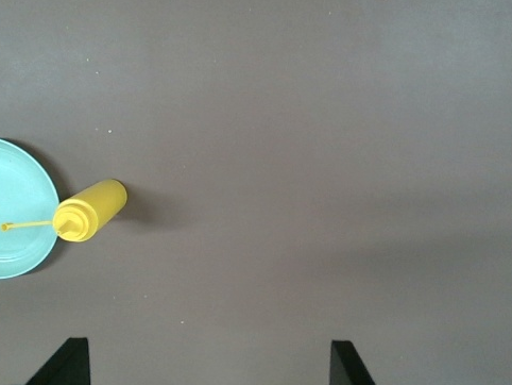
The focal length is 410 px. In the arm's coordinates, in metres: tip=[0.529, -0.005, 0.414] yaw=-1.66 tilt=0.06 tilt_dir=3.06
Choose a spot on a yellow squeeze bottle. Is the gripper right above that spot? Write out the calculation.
Yellow squeeze bottle: at (82, 214)
Where the gripper would land: (230, 189)
Gap right in the picture ≈ -0.153 m
Gap up in the picture ≈ -0.001 m
Picture right, in the arm's axes = (cos(yaw), sin(yaw)) = (cos(-1.66), sin(-1.66)) = (-0.089, -0.996)
Picture up, in the arm's axes = (-sin(yaw), cos(yaw)) = (0.996, -0.089)
Move = gap right · picture right + gap up · picture up = -0.153 · (-0.089, -0.996) + (-0.001) · (0.996, -0.089) = (0.013, 0.152) m
Goal = tip + move = (0.529, -0.005) + (0.013, 0.152) = (0.542, 0.147) m
Distance to move = √(0.013² + 0.152²) = 0.153 m
Lined up (within 0.02 m)? 0.153 ≥ 0.02, so no
